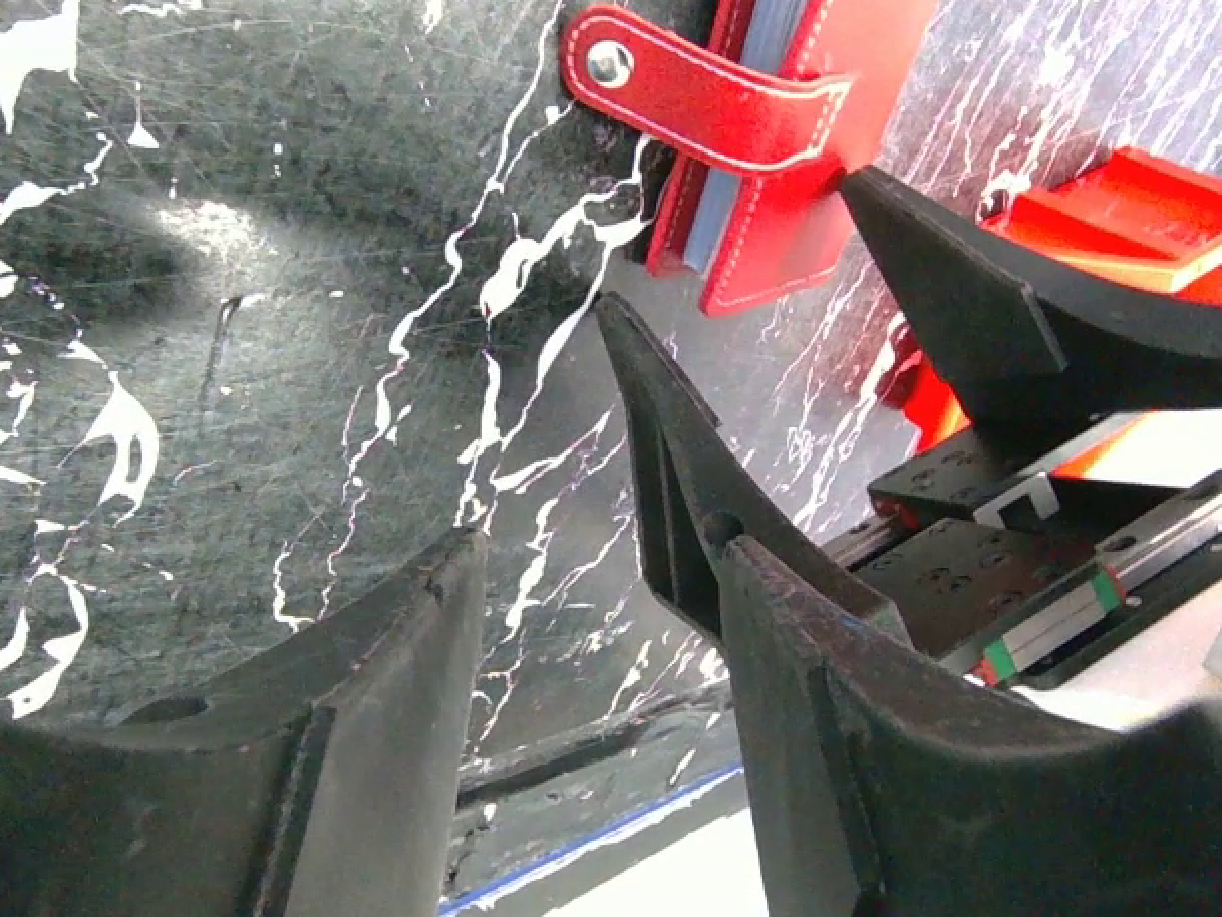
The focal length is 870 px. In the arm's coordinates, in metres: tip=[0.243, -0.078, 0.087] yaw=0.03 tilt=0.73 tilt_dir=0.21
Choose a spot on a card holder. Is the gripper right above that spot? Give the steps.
Card holder: at (785, 129)
Going straight down, the gripper lands at: (376, 349)
Offset right in the image ≈ 0.097 m
Offset up in the image ≈ 0.030 m
Image right, in the arm's axes = (cos(yaw), sin(yaw)) = (cos(0.03), sin(0.03)) = (1.000, 0.030)
Image up, in the arm's axes = (-sin(yaw), cos(yaw)) = (-0.030, 1.000)
Move = offset right × image right + offset up × image up = 0.097 × (1.000, 0.030) + 0.030 × (-0.030, 1.000) = (0.096, 0.033) m
Target = tip + move = (0.243, -0.078) + (0.096, 0.033) = (0.339, -0.045) m
Distance to move = √(0.096² + 0.033²) = 0.102 m
Lined up (within 0.02 m)? 0.102 ≥ 0.02, so no
